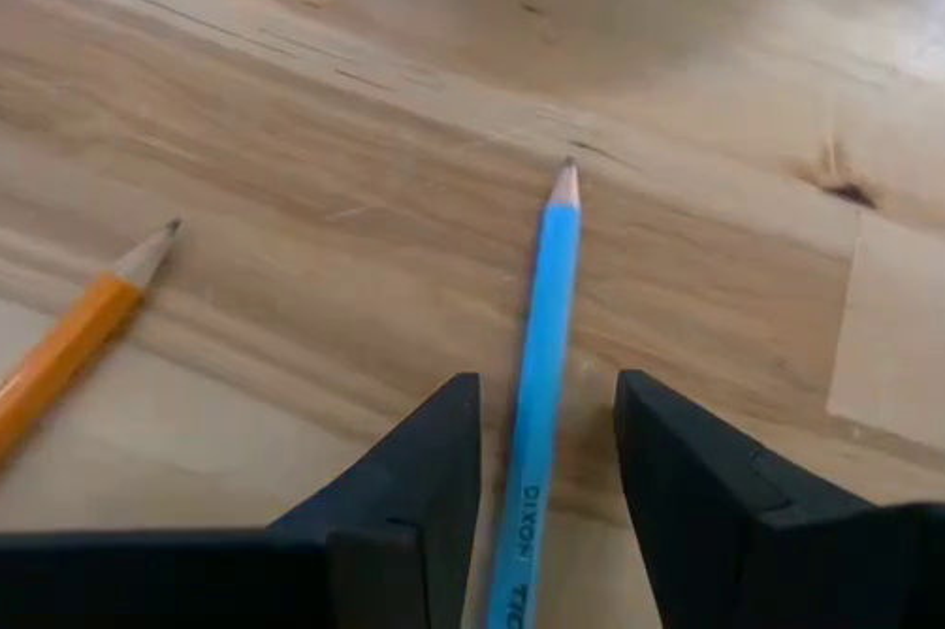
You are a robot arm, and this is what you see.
how to center the jaws on the orange pencil at (27,394)? left or right, up or down, how much
Give it in centimeters. 8.8 centimeters to the left; 0.4 centimeters up
In the wrist view, how should the gripper be shifted to sit in line with the blue pencil at (550,272)? Give it in centimeters. 0.1 centimeters to the right; 1.9 centimeters up
By how much should the gripper move forward to bring its tips level with the blue pencil at (550,272)? Give it in centimeters. 1.4 centimeters
